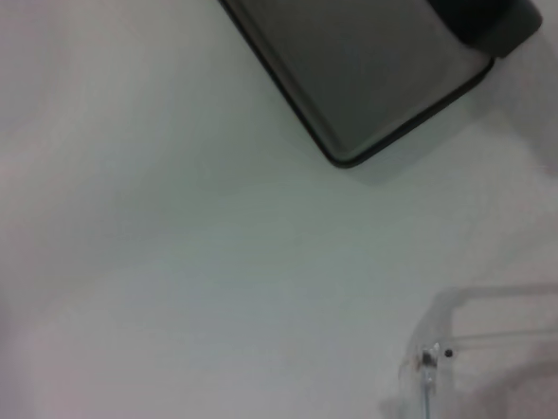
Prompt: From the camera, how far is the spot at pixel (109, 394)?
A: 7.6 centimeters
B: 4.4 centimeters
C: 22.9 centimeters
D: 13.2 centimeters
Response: C: 22.9 centimeters

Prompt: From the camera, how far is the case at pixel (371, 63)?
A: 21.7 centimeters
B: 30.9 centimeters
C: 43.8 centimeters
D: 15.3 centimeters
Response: A: 21.7 centimeters

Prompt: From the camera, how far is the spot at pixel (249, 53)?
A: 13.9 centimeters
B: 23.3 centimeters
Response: B: 23.3 centimeters

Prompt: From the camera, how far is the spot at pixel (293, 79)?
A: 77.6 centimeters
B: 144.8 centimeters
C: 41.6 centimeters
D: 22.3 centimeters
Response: D: 22.3 centimeters

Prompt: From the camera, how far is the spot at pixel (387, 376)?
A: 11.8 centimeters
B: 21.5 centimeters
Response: B: 21.5 centimeters

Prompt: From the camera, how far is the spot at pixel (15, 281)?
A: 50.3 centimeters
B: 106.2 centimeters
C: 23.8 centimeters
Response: C: 23.8 centimeters

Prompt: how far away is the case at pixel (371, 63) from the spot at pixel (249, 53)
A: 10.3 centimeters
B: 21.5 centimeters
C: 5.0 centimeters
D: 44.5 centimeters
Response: C: 5.0 centimeters

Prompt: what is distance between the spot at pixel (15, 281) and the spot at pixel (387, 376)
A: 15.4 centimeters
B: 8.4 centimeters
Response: A: 15.4 centimeters

